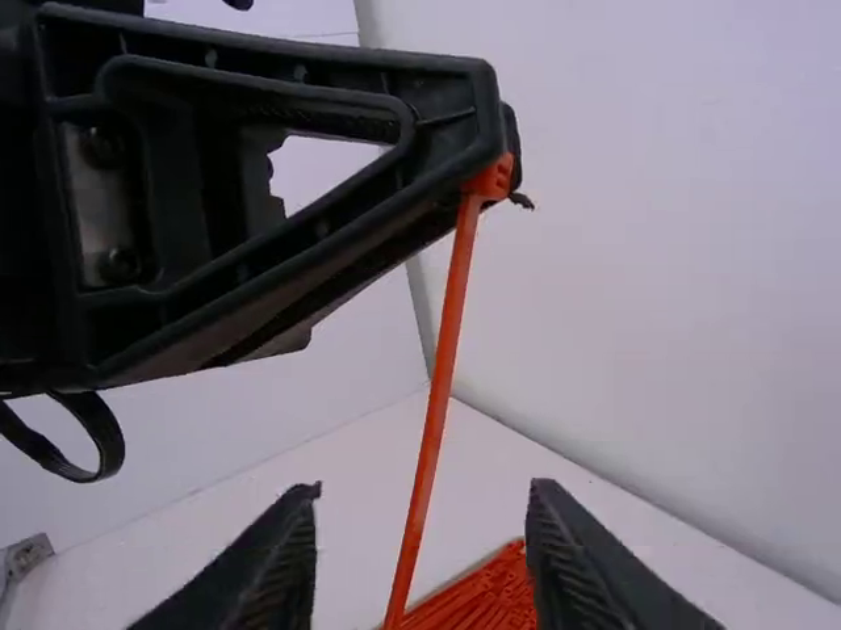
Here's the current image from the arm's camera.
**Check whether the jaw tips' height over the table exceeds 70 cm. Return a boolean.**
False.

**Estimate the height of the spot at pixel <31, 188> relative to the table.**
Its height is 43.3 cm.

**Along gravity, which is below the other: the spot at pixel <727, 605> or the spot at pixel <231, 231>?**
It's the spot at pixel <727, 605>.

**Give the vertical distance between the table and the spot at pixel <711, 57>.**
It's 45.5 cm up.

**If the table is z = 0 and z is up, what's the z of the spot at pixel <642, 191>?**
It's 34.7 cm up.

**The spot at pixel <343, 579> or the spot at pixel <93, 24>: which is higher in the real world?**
It's the spot at pixel <93, 24>.

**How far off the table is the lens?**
The camera is at 42.8 cm.

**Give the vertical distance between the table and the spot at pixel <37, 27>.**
It's 45.7 cm up.

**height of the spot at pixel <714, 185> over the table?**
Its height is 35.1 cm.

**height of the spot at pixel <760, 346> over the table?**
It's 21.0 cm up.

